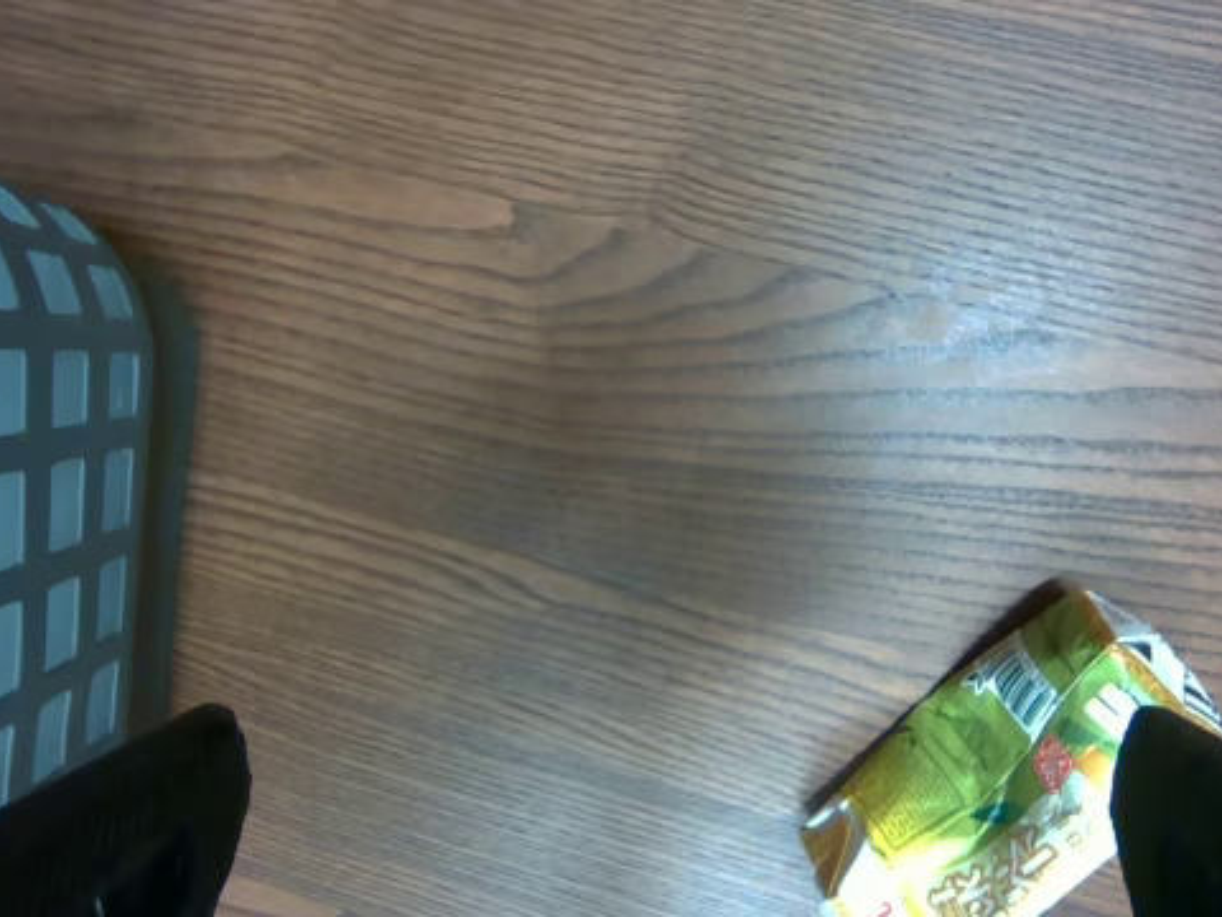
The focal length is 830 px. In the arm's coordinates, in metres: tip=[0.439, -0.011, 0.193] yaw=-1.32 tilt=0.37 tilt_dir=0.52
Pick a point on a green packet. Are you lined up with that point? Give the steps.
Green packet: at (958, 831)
Where the gripper would land: (718, 498)
Error right in the image: about 0.078 m
Error up in the image: about -0.097 m
Image right, in the arm's axes = (cos(yaw), sin(yaw)) = (cos(-1.32), sin(-1.32)) = (0.248, -0.969)
Image up, in the arm's axes = (-sin(yaw), cos(yaw)) = (0.969, 0.248)
Move = error right * image right + error up * image up = 0.078 * (0.248, -0.969) + (-0.097) * (0.969, 0.248) = (-0.075, -0.100) m
Target = tip + move = (0.439, -0.011) + (-0.075, -0.100) = (0.364, -0.111) m
Distance to move = sqrt((-0.075)^2 + (-0.100)^2) = 0.125 m
Lined up (within 0.02 m)? 0.125 >= 0.02, so no
